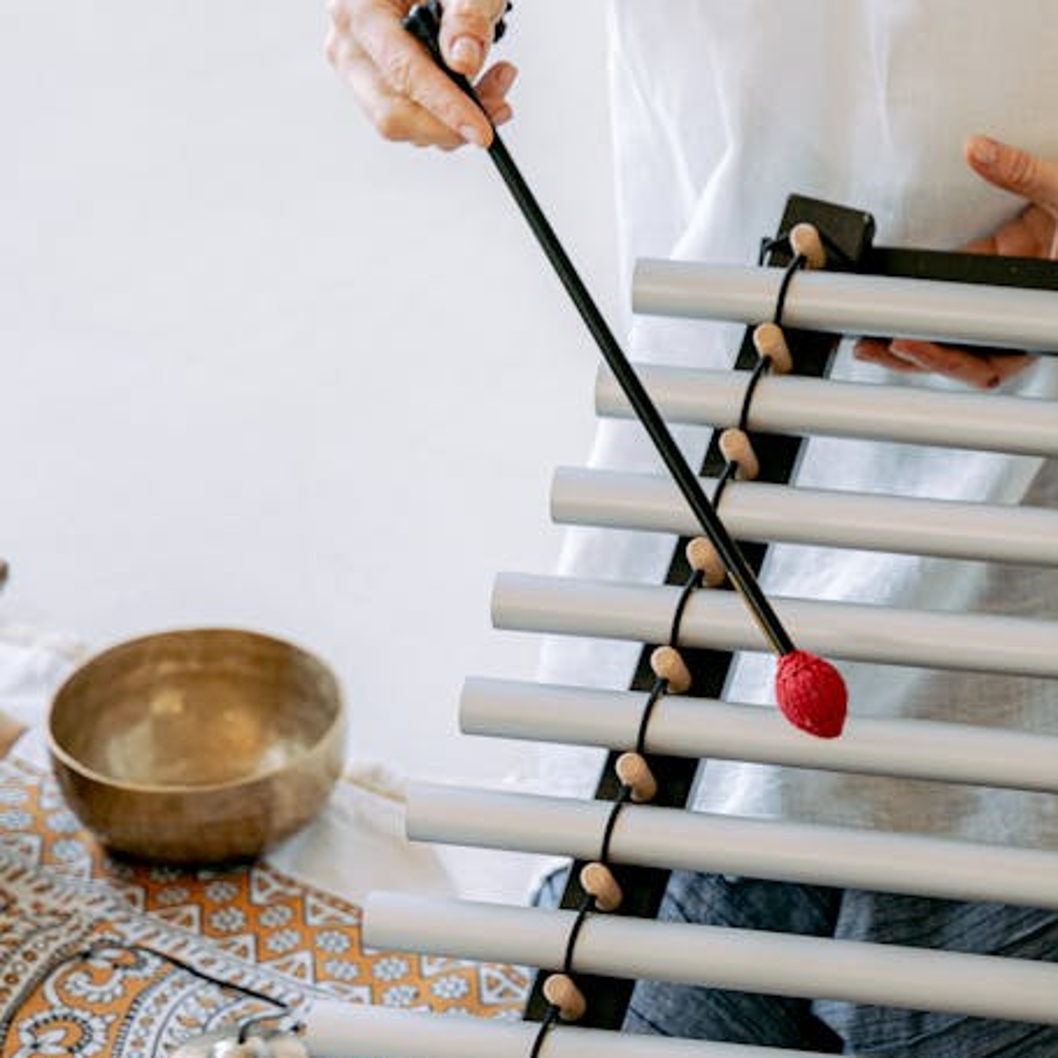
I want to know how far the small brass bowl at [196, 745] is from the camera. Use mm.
2327 millimetres.
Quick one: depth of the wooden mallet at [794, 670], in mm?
1805 millimetres.
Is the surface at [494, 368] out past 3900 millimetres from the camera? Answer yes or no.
No.
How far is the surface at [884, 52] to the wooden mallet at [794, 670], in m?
0.320 metres.
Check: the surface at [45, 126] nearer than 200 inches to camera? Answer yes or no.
Yes.
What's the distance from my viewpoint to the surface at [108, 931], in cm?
221.6 centimetres.
